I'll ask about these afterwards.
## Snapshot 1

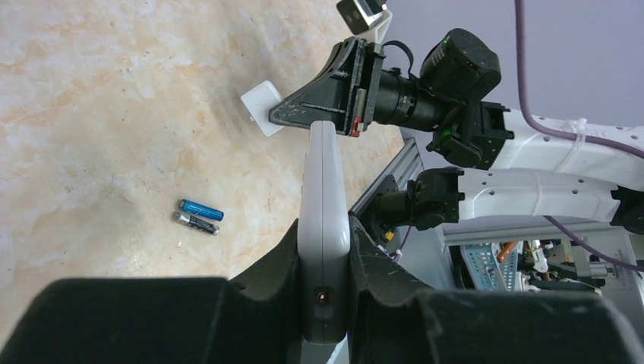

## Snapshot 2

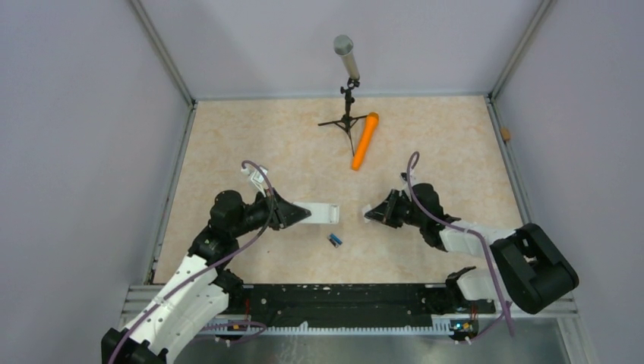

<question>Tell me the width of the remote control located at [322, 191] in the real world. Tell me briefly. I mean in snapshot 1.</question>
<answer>About 1.6 cm, judging by the image.</answer>
